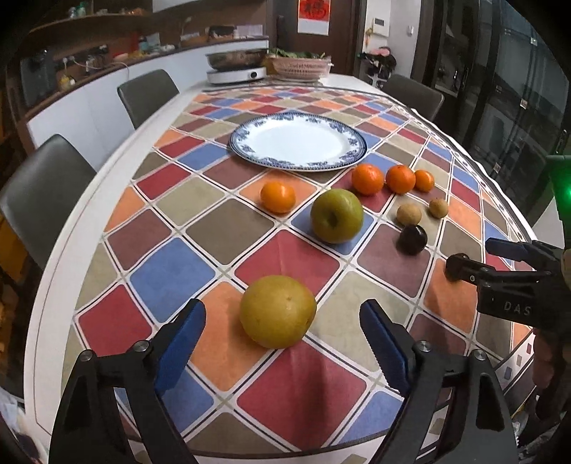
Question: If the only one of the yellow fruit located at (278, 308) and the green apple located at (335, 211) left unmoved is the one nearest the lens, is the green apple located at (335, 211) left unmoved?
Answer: No.

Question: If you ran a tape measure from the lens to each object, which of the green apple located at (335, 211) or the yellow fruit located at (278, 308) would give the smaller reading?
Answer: The yellow fruit.

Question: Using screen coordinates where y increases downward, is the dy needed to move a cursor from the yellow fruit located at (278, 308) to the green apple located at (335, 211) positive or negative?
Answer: Negative.

